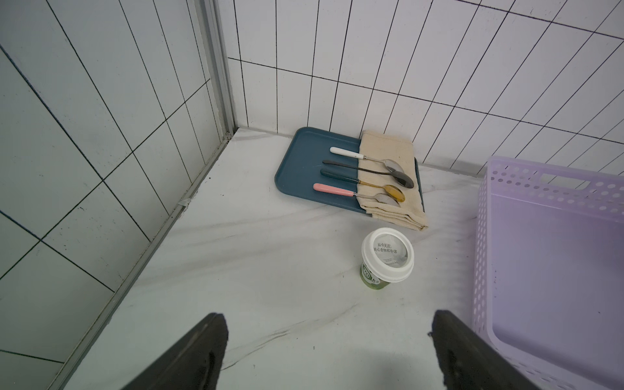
how far is the basket at pixel (x=549, y=301) away from the gripper tips
a. 4 inches b. 10 inches c. 6 inches d. 17 inches
Answer:
d
What distance lies between the dark blue tray at pixel (x=297, y=175) and the tips of the gripper?
a. 15 inches b. 8 inches c. 2 inches d. 4 inches
Answer:
a
What is the Euclidean distance from the gripper fingertips to the yogurt cup at pixel (x=386, y=267)?
a. 14 inches b. 8 inches
Answer:
b
